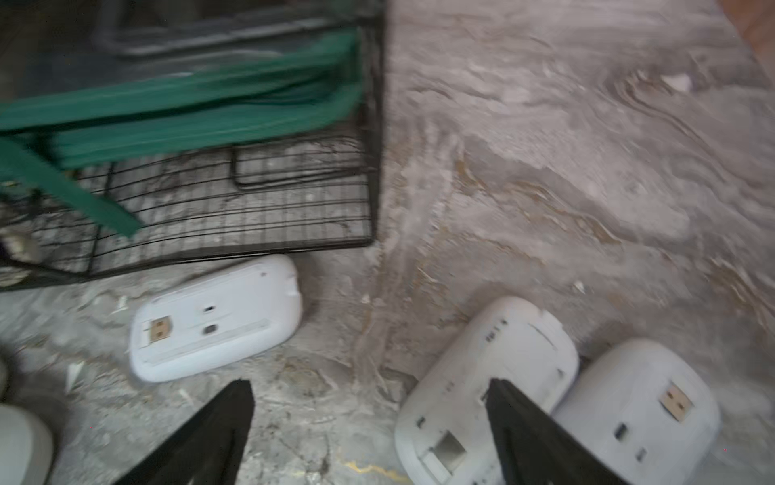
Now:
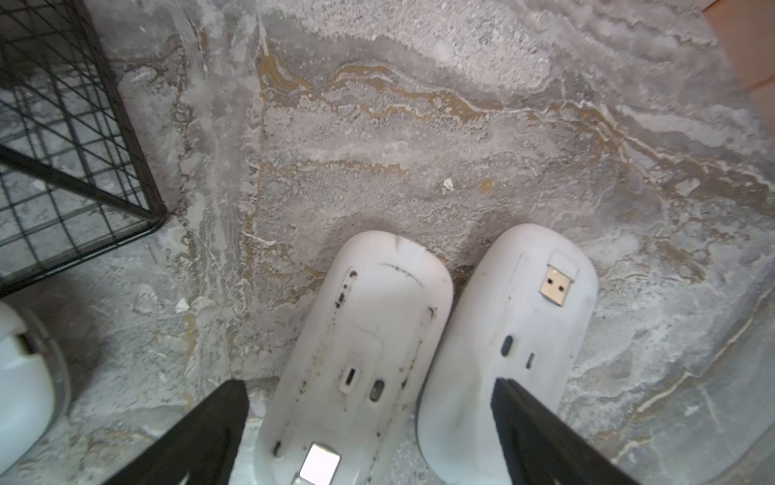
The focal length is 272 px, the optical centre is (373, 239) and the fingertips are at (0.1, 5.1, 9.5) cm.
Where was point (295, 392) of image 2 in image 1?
[443, 388]
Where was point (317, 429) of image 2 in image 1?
[453, 422]
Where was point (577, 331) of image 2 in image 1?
[693, 451]
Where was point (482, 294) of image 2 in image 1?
[603, 379]
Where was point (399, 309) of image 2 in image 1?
[534, 361]
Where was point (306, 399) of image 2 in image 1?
[450, 396]
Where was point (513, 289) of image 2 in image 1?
[634, 387]
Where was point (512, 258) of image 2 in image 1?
[636, 362]
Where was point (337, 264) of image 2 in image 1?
[489, 311]
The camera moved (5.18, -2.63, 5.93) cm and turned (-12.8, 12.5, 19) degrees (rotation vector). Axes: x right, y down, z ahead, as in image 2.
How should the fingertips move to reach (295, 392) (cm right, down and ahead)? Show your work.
In image 1: (443, 388)
Lens distortion: small
Corrected for the turn = (443, 388) rotated by (12.8, -12.5, -19) degrees = (410, 296)
Shift in x = 410 - 295 = 115 px
Pixels from centre = 410 - 373 = 37 px
Depth = (focal length · move right - pixels from centre · move ahead) / shift = (272 · 5.18 - 37 · 5.93) / 115 = (1408.96 - 219.41) / 115 = 1189.55 / 115 = 10.3 cm
Right of the camera ≈ -2.9 cm
Down from the camera ≈ 5.4 cm
Offset = (right, down, depth) - fingertips = (-2.9, 5.4, 10.3) - (0.1, 5.1, 9.5) = (-3.0, 0.3, 0.8) cm
Is that point where the fingertips would close? maybe
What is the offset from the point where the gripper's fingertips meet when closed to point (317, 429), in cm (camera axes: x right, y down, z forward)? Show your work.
In image 1: (453, 422)
Lens distortion: small
Corrected for the turn = (453, 422) rotated by (12.8, -12.5, -19) degrees = (425, 318)
Shift in y = 318 - 429 = -111 px
Pixels from centre = 318 - 239 = 79 px
Depth = (focal length · move down - pixels from centre · move ahead) / shift = (272 · (-2.63) - 79 · 5.93) / (-111) = (-715.36 - 468.47) / (-111) = -1183.83 / (-111) = 10.7 cm
Right of the camera ≈ -2.2 cm
Down from the camera ≈ 7.0 cm
Offset = (right, down, depth) - fingertips = (-2.2, 7.0, 10.7) - (0.1, 5.1, 9.5) = (-2.3, 1.9, 1.2) cm
Is that point where the fingertips would close? no
